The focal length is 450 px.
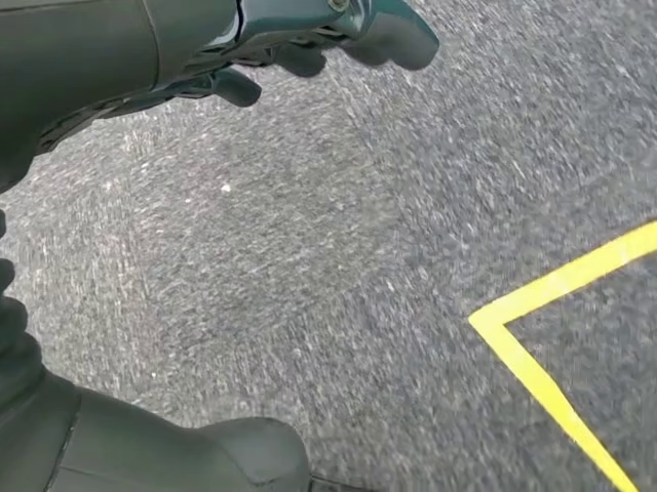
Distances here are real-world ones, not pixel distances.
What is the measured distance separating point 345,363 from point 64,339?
36.8 centimetres

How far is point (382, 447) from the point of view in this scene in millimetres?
406

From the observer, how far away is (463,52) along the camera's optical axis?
52.2 cm

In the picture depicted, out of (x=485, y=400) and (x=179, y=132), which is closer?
(x=485, y=400)

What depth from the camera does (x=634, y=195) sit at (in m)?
0.42

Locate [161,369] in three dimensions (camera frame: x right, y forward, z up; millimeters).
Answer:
(-190, 494, -141)

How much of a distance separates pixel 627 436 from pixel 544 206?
0.21 m

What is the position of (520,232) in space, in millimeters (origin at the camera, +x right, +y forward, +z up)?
(184, 437, 13)

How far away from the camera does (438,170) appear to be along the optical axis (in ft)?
1.58

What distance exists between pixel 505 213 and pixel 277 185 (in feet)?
0.83

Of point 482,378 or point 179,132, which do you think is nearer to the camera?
point 482,378

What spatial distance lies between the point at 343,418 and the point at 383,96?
0.36 m

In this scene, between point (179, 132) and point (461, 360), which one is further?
point (179, 132)

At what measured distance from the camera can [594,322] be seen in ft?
1.29

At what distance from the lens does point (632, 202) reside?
41.9 centimetres

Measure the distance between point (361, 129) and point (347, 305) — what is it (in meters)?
0.21

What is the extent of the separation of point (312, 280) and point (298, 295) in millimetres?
23

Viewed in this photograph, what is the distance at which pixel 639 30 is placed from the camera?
0.47 m

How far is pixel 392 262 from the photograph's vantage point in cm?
46.2

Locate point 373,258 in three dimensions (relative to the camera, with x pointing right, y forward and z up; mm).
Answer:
(46, 469, -13)

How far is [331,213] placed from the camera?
1.642 ft
